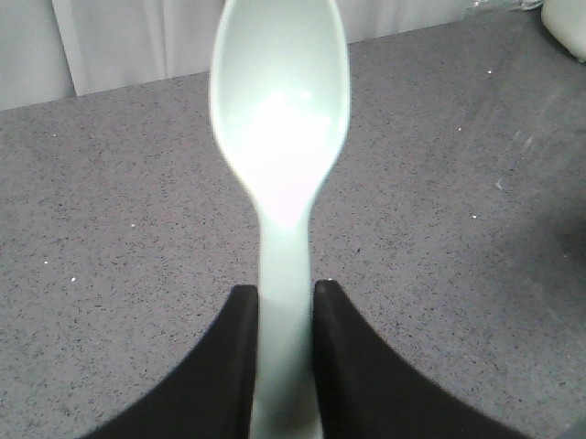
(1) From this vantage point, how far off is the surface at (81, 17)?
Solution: 57.1 centimetres
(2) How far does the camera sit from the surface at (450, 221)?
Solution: 55.8 centimetres
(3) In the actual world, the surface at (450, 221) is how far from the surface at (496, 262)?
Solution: 6.9 centimetres
